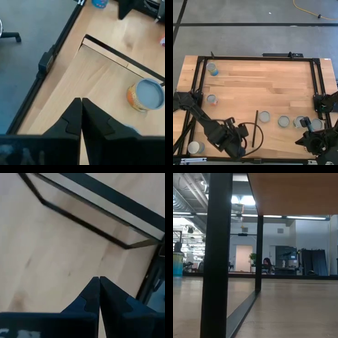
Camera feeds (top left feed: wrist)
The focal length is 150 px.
Q1. Am I right that the orange-labelled can at pixel (146, 95) is wider than 10 cm? (yes/no)
A1. no

Q2. Depth reading at the orange-labelled can at pixel (146, 95)?
A2. 29.4 cm

